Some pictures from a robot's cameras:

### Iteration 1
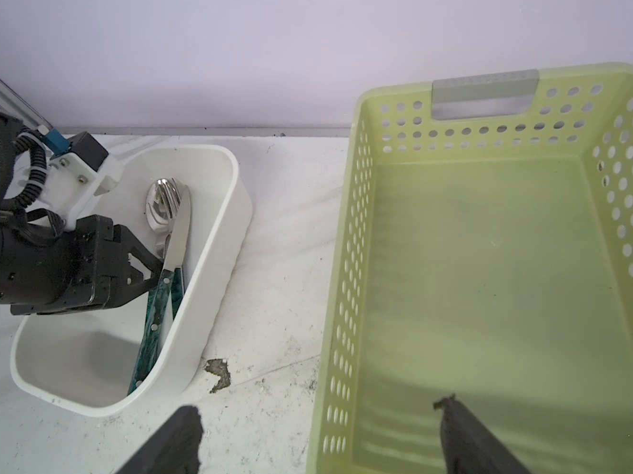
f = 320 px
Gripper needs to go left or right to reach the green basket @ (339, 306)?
right

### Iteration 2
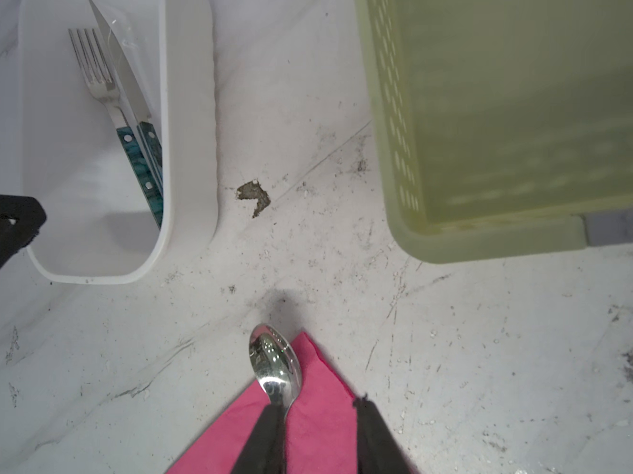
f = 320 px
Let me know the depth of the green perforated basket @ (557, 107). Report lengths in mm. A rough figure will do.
approximately 178 mm
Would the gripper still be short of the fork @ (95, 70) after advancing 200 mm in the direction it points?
yes
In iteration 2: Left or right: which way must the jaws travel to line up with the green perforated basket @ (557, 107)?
right

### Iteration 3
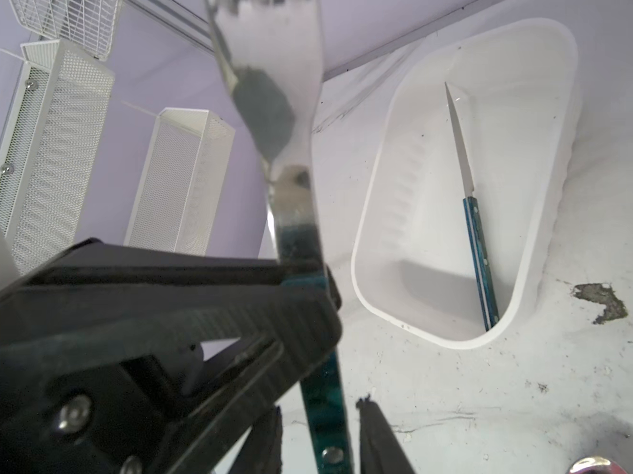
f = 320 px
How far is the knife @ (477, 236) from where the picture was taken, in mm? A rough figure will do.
approximately 288 mm

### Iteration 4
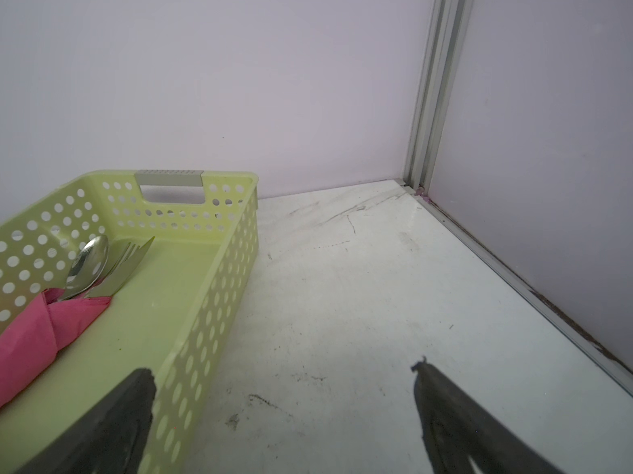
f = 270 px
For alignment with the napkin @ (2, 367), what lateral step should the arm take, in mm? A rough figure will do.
left by 188 mm
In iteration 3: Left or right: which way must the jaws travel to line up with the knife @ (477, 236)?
right
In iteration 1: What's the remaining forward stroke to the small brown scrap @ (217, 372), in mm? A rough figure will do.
approximately 147 mm
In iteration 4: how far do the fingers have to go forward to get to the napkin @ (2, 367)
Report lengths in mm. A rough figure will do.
approximately 65 mm
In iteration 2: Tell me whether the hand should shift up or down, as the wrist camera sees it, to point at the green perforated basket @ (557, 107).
up
